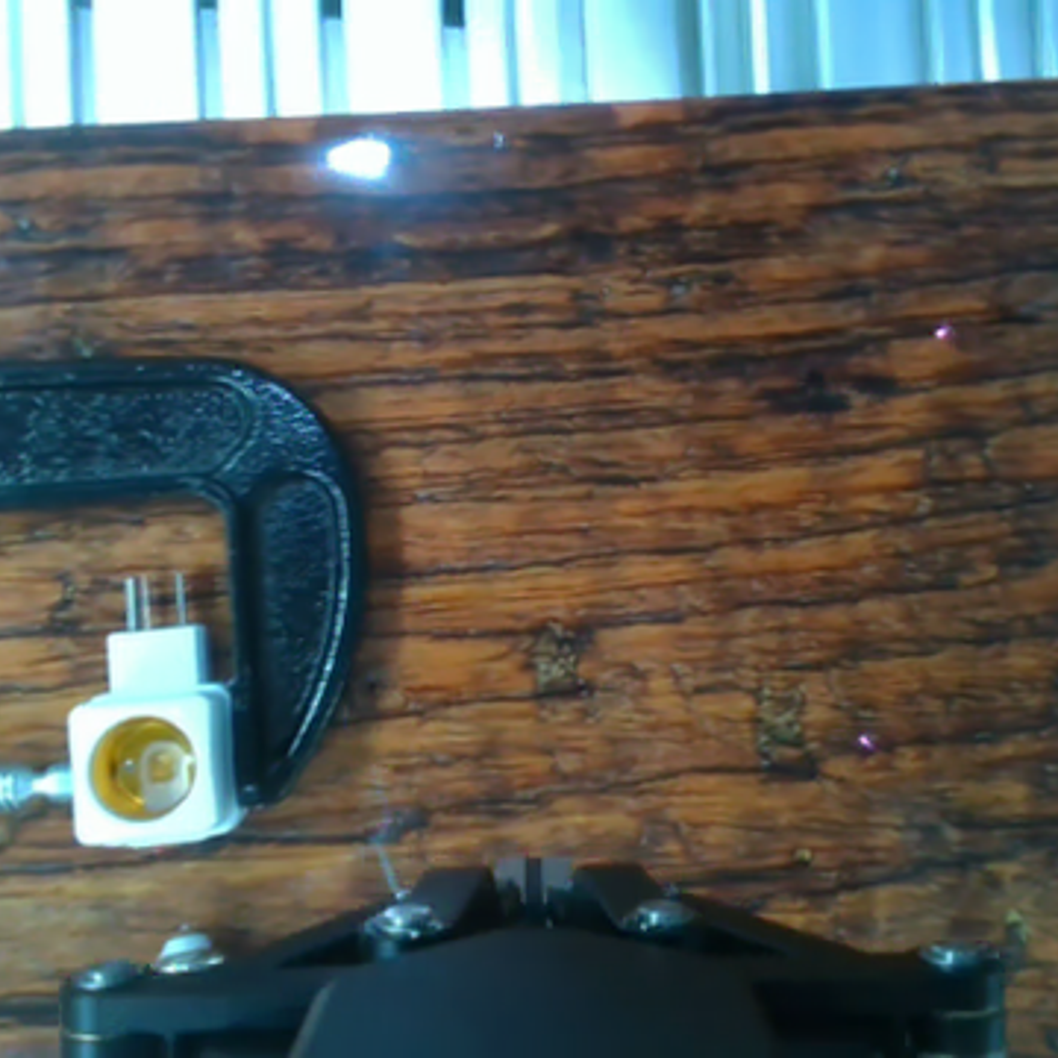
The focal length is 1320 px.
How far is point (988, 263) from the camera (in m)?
0.457
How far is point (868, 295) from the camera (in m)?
0.451
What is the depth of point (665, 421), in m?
0.442
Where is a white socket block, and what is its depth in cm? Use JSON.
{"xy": [195, 709], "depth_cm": 37.8}
